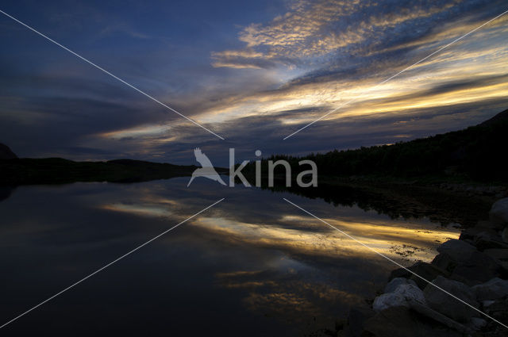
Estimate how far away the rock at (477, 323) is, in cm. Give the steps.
Opposite edges: (468, 323), (487, 323)
Actual size ≈ 30.5 cm
Size in pixels = 487 − 468 = 19 px
Focal length ≈ 270 px
Distance = focal length × actual size / size in pixels = 270 × 30.5 / 19 = 433.4 cm
